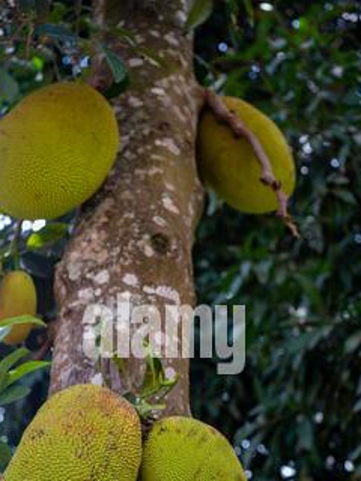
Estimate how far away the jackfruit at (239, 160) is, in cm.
166.1
